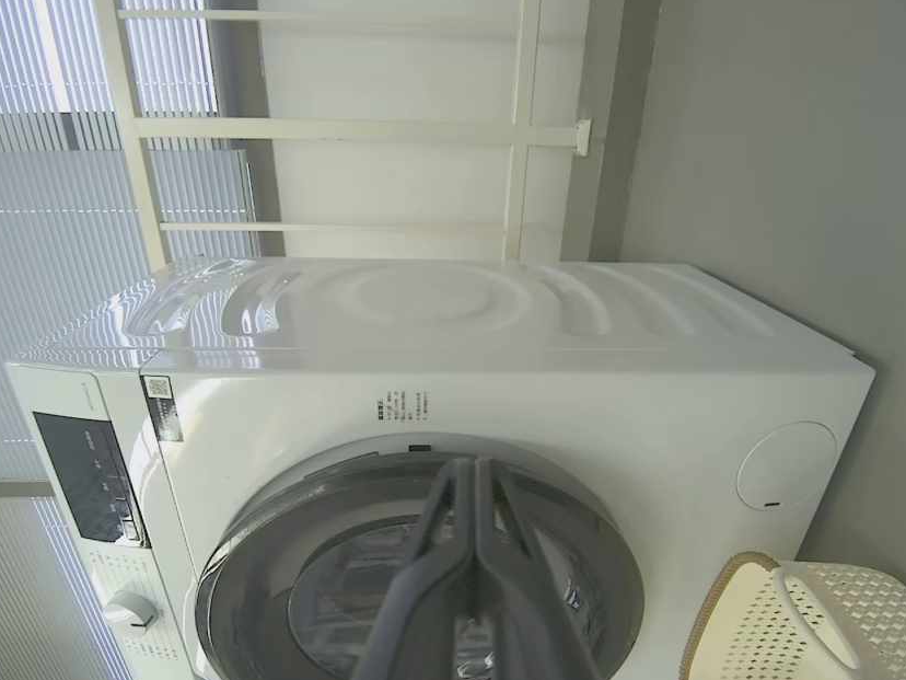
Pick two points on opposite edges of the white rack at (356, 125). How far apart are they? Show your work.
True size ~ 75.8 cm
Opposite edges: (119, 133), (531, 120)
Size in the image = sqrt((531 - 119)**2 + (133 - 120)**2) = 412 px
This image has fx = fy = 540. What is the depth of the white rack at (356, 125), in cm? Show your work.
Depth = focal length * true size / size in the image = 540 * 75.8 / 412 = 99.3 cm
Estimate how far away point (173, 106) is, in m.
1.021
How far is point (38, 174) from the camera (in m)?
1.144
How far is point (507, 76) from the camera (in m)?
1.024
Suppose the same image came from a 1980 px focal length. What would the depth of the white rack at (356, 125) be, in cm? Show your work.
Depth = focal length * true size / size in the image = 1980 * 75.8 / 412 = 364.3 cm
